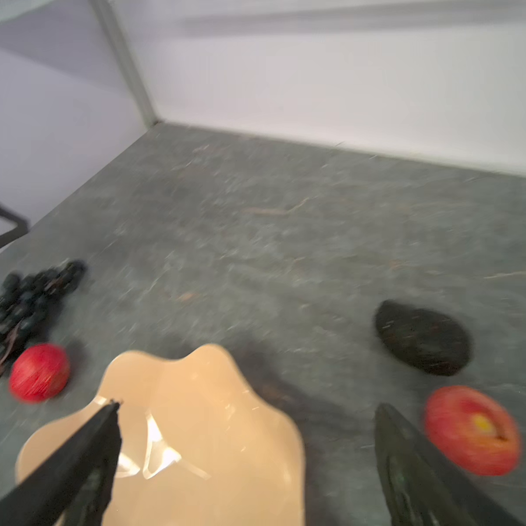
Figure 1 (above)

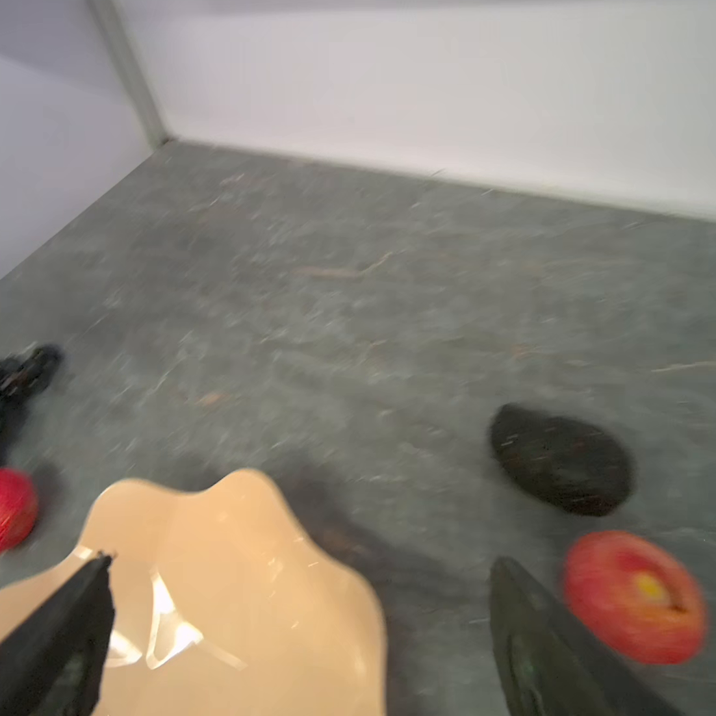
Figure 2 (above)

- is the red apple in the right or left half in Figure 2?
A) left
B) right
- B
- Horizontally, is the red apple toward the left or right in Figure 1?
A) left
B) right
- B
